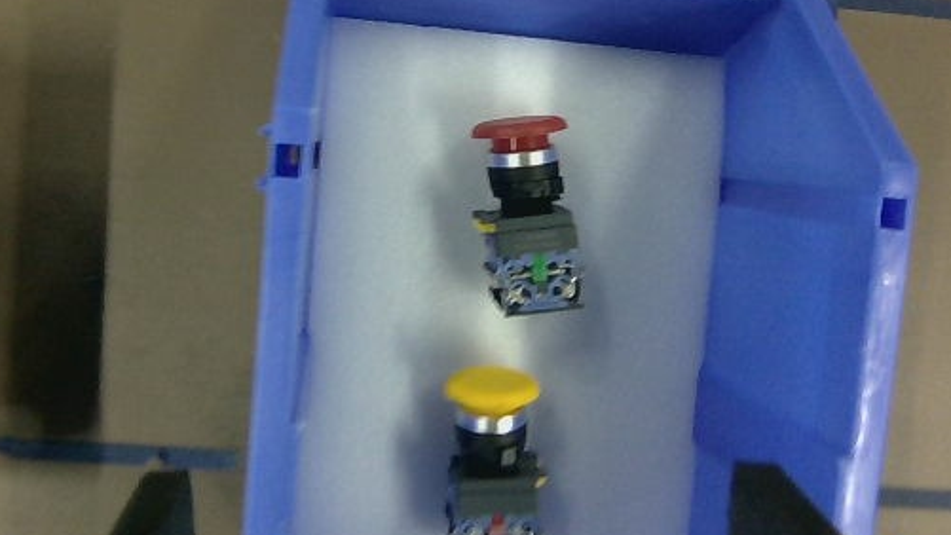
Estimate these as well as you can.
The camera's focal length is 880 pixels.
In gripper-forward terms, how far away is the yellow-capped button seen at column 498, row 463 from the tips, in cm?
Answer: The forward offset of the yellow-capped button seen at column 498, row 463 from the gripper's fingertips along the tool axis is 21 cm.
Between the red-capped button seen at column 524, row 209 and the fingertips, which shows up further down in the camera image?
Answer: The fingertips are further down in the camera image.
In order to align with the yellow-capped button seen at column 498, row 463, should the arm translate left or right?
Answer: The side of the gripper that the yellow-capped button seen at column 498, row 463 is on is the right.
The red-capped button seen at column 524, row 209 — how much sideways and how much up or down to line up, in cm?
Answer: Relative to where the gripper currently aims, the red-capped button seen at column 524, row 209 lies 4 cm to the right and 2 cm up.
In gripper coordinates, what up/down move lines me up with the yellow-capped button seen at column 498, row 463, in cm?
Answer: The gripper's vertical error to the yellow-capped button seen at column 498, row 463, expressed in its own frame, is 9 cm down.
